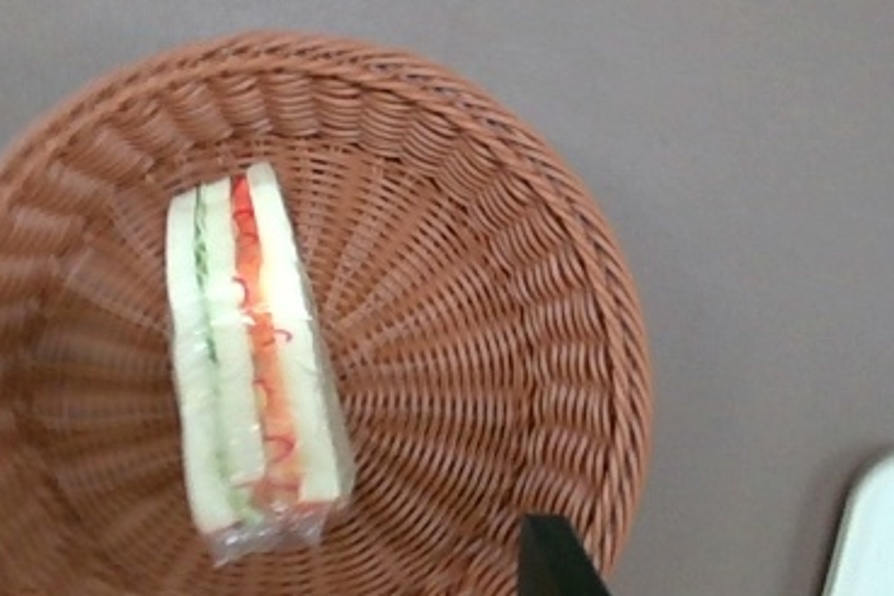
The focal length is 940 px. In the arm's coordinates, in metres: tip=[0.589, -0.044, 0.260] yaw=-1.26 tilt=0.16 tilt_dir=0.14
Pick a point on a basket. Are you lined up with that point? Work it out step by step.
Basket: pixel (507, 362)
Going straight down, the gripper lands at: (268, 382)
Offset right in the picture ≈ 0.103 m
Offset up in the picture ≈ -0.010 m (measured parallel to the ground, though from here the point appears above the landing spot)
Picture right, in the arm's axes = (cos(yaw), sin(yaw)) = (cos(-1.26), sin(-1.26)) = (0.306, -0.952)
Picture up, in the arm's axes = (-sin(yaw), cos(yaw)) = (0.952, 0.306)
Move = offset right × picture right + offset up × picture up = 0.103 × (0.306, -0.952) + (-0.010) × (0.952, 0.306) = (0.022, -0.101) m
New position = tip + move = (0.589, -0.044) + (0.022, -0.101) = (0.611, -0.145) m
Distance to move = √(0.022² + (-0.101)²) = 0.103 m
Lined up (within 0.02 m)? 0.103 ≥ 0.02, so no
